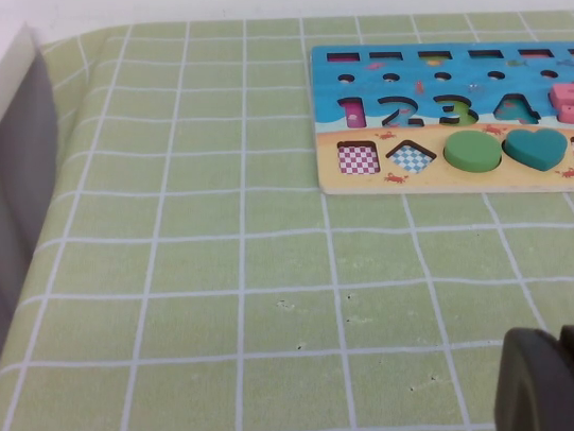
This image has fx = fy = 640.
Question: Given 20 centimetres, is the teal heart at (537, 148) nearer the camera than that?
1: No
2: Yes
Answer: 1

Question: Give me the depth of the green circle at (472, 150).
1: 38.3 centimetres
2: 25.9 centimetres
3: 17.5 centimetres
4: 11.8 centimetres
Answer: 1

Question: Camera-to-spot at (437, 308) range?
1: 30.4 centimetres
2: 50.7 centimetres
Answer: 1

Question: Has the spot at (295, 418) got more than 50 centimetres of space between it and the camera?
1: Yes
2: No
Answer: 2

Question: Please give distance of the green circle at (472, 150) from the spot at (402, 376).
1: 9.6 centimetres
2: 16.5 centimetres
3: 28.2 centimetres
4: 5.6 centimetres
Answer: 2

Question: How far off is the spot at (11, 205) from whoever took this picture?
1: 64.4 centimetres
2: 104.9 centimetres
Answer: 1

